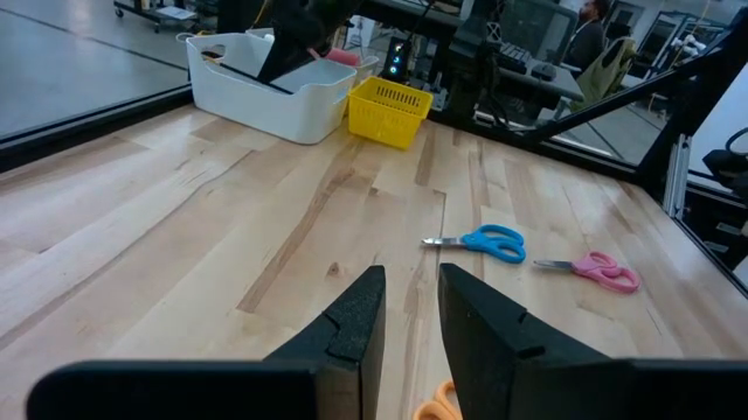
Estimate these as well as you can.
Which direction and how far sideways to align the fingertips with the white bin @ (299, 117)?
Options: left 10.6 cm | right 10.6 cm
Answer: left 10.6 cm
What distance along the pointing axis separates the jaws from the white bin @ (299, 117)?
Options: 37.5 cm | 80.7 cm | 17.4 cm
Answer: 37.5 cm
